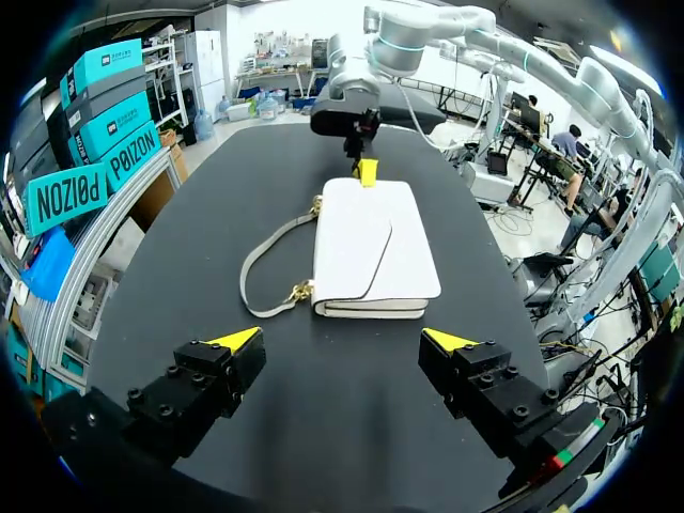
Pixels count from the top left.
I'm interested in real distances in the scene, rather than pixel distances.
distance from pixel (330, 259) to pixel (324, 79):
4.72 metres
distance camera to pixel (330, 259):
0.24 metres
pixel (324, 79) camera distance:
3.46 metres
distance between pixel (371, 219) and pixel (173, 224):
0.38 metres
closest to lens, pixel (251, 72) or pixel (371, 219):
pixel (371, 219)
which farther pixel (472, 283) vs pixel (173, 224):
pixel (173, 224)
